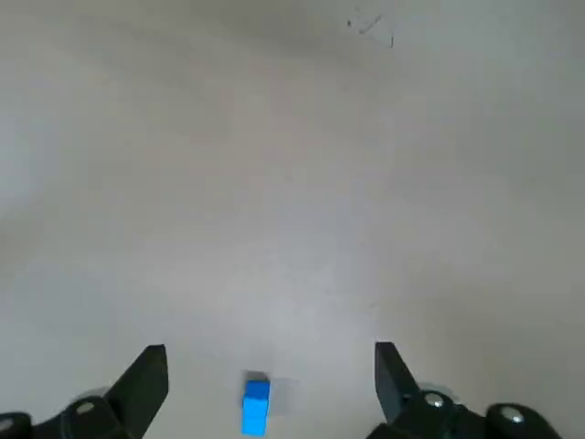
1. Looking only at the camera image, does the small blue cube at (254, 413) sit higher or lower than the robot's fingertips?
Lower
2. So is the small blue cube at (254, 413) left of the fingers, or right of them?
Left
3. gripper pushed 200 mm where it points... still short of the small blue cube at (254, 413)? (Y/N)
N
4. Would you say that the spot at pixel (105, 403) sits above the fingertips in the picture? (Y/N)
N
